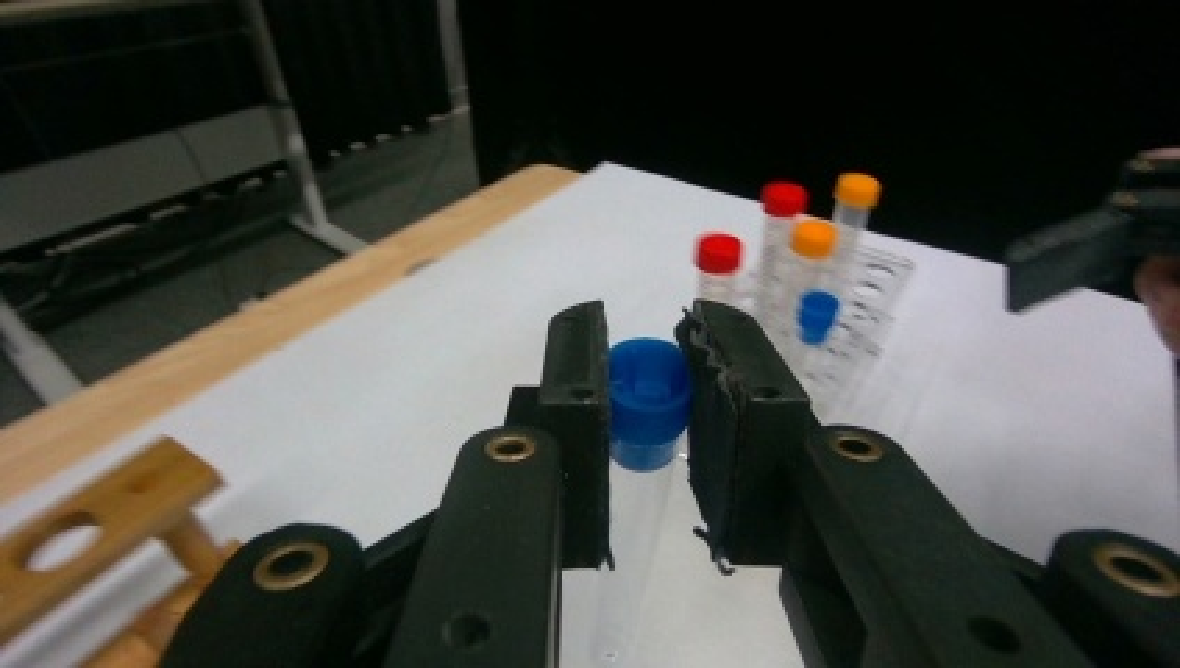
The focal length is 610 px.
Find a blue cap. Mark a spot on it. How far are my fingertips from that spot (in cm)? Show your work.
Where the fingertips would meet: pixel (645, 369), depth ~ 11.2 cm
Blue cap: pixel (649, 368), depth ~ 9.4 cm
Ahead = object depth - fingertip depth = 9.4 - 11.2 = -1.8 cm
Right of the fingertips ~ -0.1 cm
Down from the fingertips ~ -0.1 cm
Total distance = sqrt(ahead**2 + right**2 + down**2) = sqrt((-1.8)**2 + (-0.1)**2 + (-0.1)**2) = 1.8 cm
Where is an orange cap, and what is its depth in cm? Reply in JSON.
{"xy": [858, 187], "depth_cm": 33.2}
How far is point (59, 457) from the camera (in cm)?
36.2
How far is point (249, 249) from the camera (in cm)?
172.9
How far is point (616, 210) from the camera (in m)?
0.575
